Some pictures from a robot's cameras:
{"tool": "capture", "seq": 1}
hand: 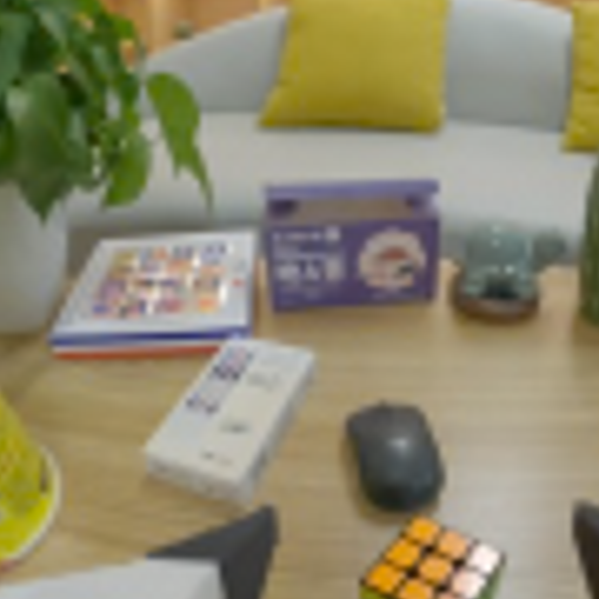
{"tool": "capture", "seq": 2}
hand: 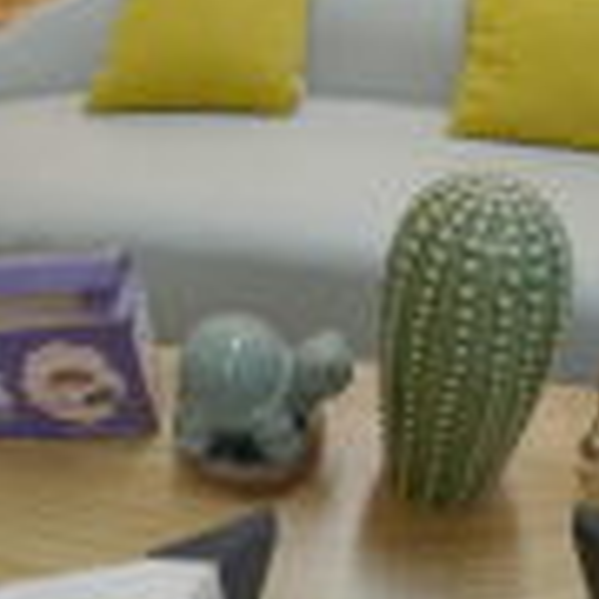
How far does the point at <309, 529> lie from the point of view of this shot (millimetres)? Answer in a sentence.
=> The distance from the camera to the point at <309, 529> is 296 mm.
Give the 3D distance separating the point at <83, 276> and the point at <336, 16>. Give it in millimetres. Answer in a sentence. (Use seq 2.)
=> The actual distance between the point at <83, 276> and the point at <336, 16> is close to 887 mm.
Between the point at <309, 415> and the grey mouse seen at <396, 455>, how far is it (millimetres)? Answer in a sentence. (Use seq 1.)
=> A straight line from the grey mouse seen at <396, 455> to the point at <309, 415> would be 101 mm long.
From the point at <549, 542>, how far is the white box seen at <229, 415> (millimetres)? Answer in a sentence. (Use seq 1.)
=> The point at <549, 542> and the white box seen at <229, 415> sit about 230 mm from each other.
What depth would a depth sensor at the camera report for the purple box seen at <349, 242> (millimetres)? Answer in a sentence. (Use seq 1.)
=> Measured from the camera, the purple box seen at <349, 242> is 528 mm away.
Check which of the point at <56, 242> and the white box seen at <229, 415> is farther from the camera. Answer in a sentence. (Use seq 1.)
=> Of the point at <56, 242> and the white box seen at <229, 415>, the one sitting further away is the point at <56, 242>.
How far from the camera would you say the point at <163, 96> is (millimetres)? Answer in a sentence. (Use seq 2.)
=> The camera sees the point at <163, 96> at a depth of 974 mm.
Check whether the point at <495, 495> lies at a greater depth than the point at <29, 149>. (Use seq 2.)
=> No
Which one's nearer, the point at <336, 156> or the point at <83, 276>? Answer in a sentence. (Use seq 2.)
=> Of the point at <336, 156> and the point at <83, 276>, the shallower in depth is the point at <83, 276>.
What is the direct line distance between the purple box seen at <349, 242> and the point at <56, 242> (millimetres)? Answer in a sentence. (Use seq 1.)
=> The distance from the purple box seen at <349, 242> to the point at <56, 242> is 286 mm.
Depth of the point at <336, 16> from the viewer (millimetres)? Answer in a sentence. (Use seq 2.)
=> The camera's distance to the point at <336, 16> comes out to 997 mm.
